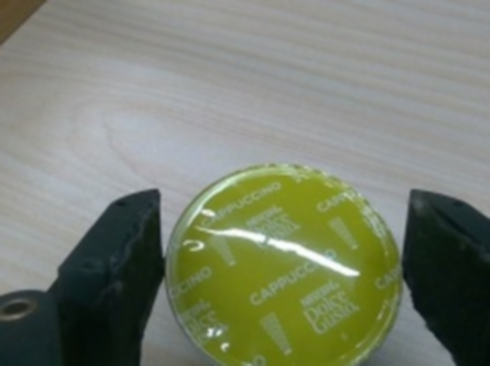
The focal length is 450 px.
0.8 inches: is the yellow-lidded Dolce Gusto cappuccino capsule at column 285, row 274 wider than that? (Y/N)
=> Y.
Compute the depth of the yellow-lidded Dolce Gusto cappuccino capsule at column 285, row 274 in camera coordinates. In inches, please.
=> About 3.3 inches.
